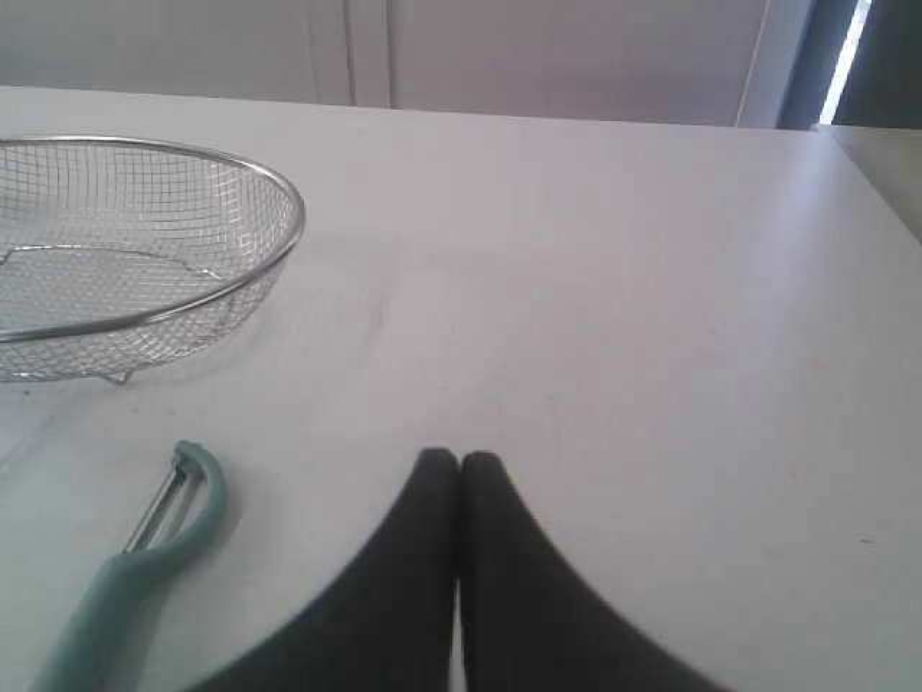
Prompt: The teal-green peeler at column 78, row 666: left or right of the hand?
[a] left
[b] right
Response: [a] left

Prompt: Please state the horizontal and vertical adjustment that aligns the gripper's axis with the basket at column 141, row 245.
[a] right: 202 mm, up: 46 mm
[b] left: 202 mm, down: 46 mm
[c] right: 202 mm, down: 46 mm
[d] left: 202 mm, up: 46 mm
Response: [b] left: 202 mm, down: 46 mm

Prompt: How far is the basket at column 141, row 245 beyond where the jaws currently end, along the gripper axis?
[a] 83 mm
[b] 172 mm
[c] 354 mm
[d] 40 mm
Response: [c] 354 mm

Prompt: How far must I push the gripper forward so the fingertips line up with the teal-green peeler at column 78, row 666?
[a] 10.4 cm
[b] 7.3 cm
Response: [b] 7.3 cm

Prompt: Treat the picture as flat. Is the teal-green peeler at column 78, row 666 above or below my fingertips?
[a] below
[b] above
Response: [a] below

